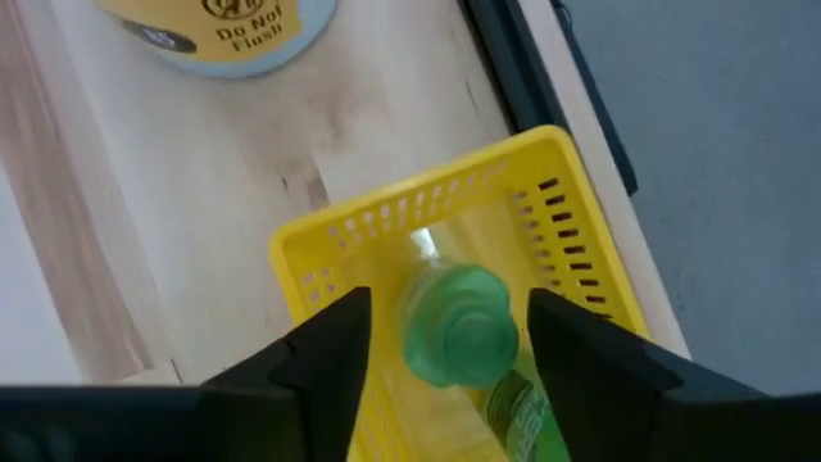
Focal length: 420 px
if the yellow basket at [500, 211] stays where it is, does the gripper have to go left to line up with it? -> no
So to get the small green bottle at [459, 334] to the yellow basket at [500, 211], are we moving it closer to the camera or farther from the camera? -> farther
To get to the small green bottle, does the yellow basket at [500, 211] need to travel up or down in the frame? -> down
